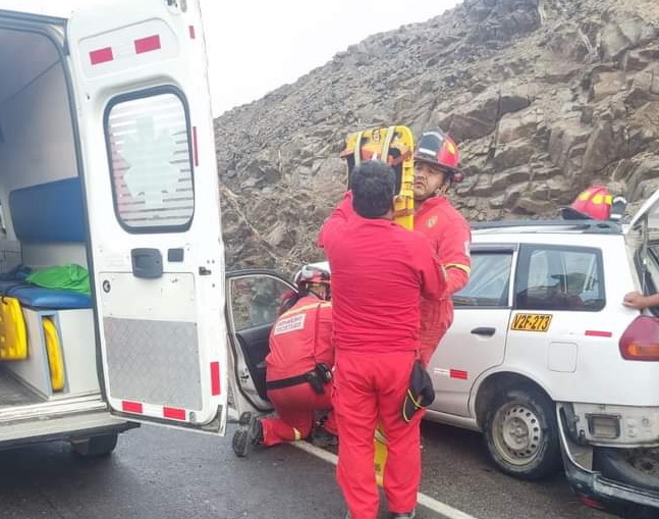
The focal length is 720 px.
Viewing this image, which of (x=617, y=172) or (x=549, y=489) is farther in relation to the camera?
(x=617, y=172)

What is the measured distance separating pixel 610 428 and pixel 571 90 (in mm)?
14489

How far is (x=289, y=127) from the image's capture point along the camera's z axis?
2837 centimetres

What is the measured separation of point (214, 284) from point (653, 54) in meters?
14.7

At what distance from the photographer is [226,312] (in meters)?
4.99

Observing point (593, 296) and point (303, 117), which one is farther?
point (303, 117)

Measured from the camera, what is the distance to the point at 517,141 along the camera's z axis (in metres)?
16.2

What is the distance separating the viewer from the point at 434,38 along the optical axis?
28.2 metres

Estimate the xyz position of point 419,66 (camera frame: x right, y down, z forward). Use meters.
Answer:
(3.32, -7.13, 26.60)

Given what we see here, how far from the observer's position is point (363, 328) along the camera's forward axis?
3.76 metres

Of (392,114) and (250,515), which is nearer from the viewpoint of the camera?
(250,515)

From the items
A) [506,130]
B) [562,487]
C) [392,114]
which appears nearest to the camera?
[562,487]

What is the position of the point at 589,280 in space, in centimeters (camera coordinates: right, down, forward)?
(159, 13, 436)

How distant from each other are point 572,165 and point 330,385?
11168 millimetres

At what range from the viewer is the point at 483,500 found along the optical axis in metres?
4.31

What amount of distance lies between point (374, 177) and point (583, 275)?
1614mm

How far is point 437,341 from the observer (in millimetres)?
4147

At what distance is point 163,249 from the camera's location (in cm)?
393

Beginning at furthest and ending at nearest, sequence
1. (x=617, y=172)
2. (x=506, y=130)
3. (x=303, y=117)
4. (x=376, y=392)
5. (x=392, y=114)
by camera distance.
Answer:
(x=303, y=117) > (x=392, y=114) > (x=506, y=130) > (x=617, y=172) > (x=376, y=392)

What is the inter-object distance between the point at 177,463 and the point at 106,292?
5.15ft

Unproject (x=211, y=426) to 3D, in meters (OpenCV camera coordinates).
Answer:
(-0.64, 0.90, 3.86)

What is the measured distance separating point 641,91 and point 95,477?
13629 millimetres

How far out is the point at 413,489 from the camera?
389cm
